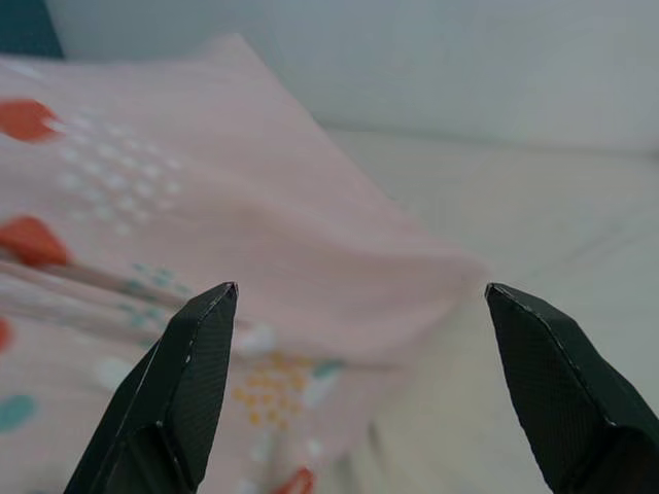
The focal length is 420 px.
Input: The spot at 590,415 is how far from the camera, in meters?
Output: 0.069 m
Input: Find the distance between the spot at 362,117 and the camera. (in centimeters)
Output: 88.4 cm
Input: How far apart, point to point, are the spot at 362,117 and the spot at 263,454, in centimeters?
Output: 73.6 cm
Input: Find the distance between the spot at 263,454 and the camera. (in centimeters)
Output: 28.0 cm
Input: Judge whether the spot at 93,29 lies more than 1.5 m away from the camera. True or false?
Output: False
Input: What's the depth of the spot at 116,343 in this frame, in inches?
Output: 7.5 in
